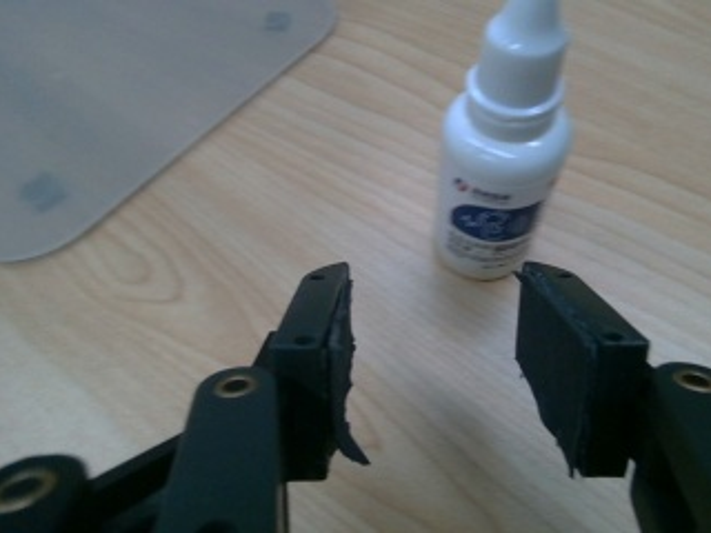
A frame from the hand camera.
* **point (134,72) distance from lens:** 20.9 centimeters
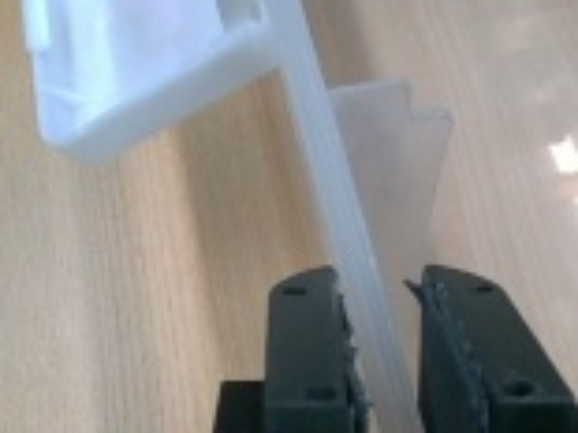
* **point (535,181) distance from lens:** 21.9 centimeters
